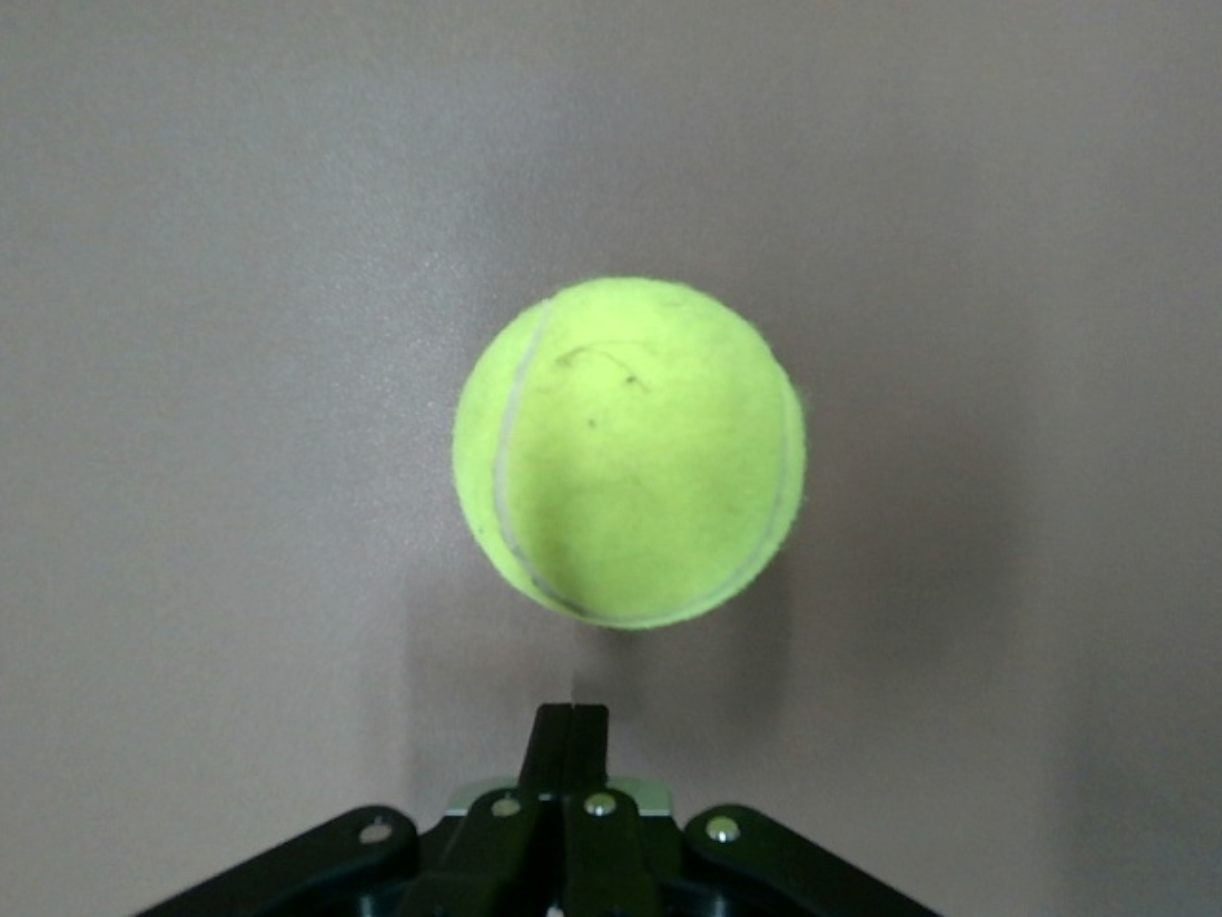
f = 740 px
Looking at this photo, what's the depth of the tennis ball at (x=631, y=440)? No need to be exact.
12 cm
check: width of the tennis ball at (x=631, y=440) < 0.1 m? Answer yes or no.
yes
